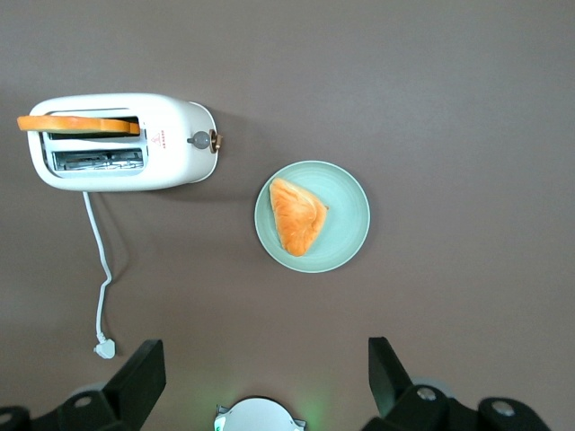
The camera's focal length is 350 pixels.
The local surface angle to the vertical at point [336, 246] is 82 degrees.
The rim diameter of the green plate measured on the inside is 18.4 centimeters.
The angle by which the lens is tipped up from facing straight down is 12 degrees.
